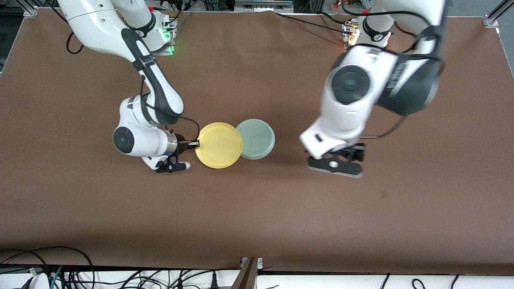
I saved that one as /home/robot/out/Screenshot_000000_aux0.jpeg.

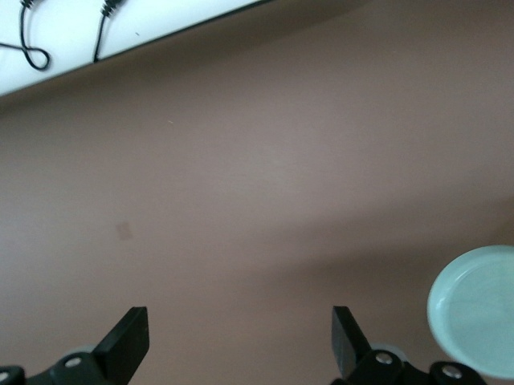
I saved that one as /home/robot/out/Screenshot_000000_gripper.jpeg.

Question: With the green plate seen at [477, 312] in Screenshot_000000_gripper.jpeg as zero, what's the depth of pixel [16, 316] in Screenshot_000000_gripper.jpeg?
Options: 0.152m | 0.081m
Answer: 0.152m

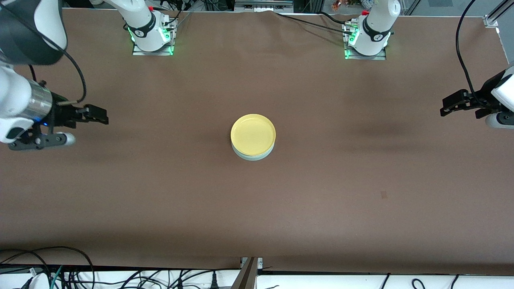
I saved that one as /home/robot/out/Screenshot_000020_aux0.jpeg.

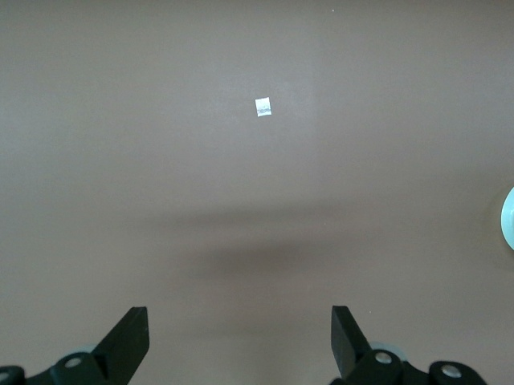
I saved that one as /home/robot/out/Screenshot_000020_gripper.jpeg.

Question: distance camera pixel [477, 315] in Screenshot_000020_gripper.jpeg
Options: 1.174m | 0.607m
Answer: 0.607m

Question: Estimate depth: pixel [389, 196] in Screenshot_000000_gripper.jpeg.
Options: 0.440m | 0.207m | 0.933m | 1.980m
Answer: 0.440m

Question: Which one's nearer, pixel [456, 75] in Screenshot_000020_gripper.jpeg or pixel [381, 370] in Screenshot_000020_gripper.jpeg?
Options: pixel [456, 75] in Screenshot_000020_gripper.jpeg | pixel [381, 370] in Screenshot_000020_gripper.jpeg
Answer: pixel [381, 370] in Screenshot_000020_gripper.jpeg

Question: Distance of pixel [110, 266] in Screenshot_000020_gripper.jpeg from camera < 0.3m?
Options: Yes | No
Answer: No

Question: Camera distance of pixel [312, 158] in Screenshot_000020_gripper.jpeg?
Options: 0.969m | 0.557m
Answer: 0.557m

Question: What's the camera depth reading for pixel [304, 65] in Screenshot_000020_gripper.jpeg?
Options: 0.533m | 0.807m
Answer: 0.533m

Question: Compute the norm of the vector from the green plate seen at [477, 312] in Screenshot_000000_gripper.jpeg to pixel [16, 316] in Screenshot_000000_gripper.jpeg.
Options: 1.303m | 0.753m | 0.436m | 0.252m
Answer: 0.753m

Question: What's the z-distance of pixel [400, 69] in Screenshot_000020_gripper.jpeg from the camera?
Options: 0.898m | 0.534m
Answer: 0.534m

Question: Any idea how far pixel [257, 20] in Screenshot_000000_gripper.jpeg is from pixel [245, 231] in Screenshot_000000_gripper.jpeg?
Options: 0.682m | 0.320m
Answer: 0.320m

